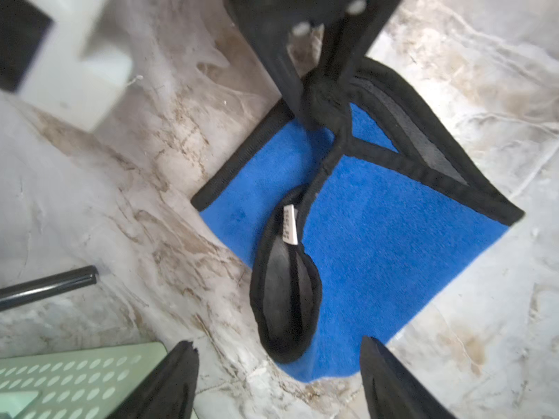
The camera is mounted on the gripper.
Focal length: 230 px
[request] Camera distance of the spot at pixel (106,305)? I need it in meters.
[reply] Around 0.218 m.
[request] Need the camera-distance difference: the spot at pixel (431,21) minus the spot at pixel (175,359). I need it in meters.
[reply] Around 0.055 m.
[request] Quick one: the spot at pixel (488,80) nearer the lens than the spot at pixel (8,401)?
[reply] Yes.
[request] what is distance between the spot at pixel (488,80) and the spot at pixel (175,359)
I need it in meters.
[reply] Around 0.206 m.
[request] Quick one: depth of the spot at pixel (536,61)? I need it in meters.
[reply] Around 0.134 m.
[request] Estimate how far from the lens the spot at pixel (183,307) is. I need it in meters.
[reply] Around 0.210 m.
